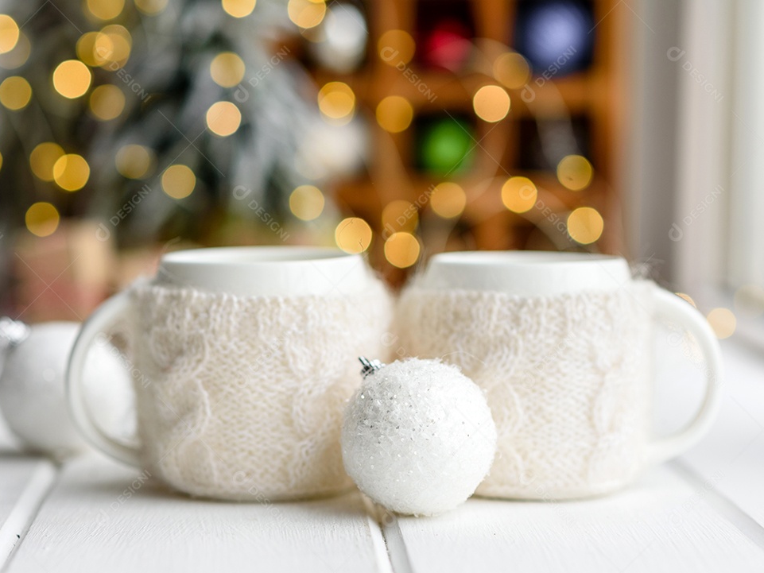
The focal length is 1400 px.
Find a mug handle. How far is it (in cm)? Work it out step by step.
Position in the image: (711, 376)
Opposite edges: (686, 450), (691, 305)
Apparent size = sqrt((691 - 686)^2 + (450 - 305)^2) = 145 px
Physical size ≈ 5.6 cm
Depth = focal length * physical size / apparent size = 1400 * 5.6 / 145 = 54.1 cm
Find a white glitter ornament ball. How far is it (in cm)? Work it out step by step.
Position in the image: (418, 438)
Opposite edges: (409, 358), (427, 515)
Apparent size = sqrt((427 - 409)^2 + (515 - 358)^2) = 158 px
Physical size ≈ 5.6 cm
Depth = focal length * physical size / apparent size = 1400 * 5.6 / 158 = 49.6 cm
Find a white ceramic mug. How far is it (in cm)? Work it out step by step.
Position in the image: (556, 362)
Opposite edges: (427, 272), (684, 450)
Apparent size = sqrt((684 - 427)^2 + (450 - 272)^2) = 313 px
Physical size ≈ 11.8 cm
Depth = focal length * physical size / apparent size = 1400 * 11.8 / 313 = 52.8 cm
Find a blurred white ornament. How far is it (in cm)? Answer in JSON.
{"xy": [47, 386], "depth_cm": 61.2}
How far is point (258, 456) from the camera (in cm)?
52.9
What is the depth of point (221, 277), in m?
0.531
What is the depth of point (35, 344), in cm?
62.2
